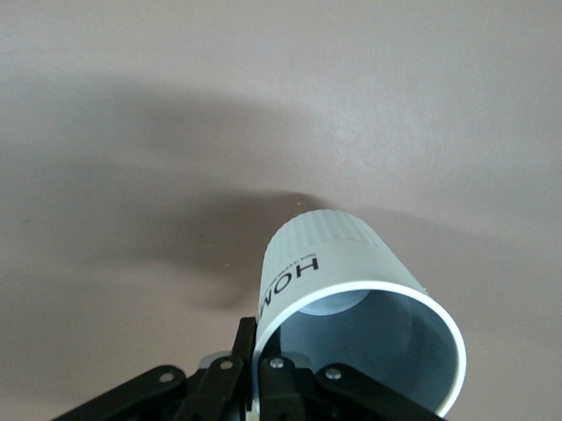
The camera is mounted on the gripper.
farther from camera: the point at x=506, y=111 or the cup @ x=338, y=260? the point at x=506, y=111
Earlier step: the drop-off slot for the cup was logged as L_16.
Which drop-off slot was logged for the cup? The drop-off slot logged for the cup was L_16.
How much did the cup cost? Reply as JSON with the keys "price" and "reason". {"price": null, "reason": "The photo can't show what the cup cost."}
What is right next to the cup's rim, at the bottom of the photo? The black gripper fingers
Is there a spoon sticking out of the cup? No, there is no spoon in the cup.
